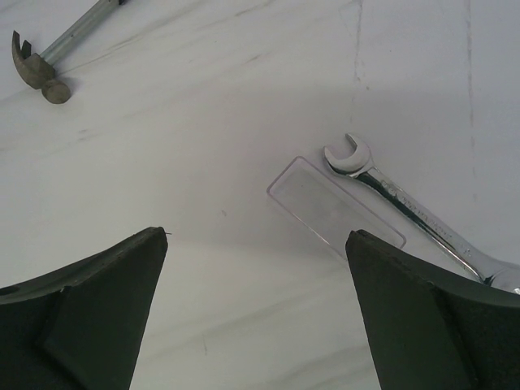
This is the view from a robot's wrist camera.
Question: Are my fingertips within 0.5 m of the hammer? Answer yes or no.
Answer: Yes

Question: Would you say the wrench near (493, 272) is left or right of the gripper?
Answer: Right

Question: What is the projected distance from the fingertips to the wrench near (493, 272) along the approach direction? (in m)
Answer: 0.014 m

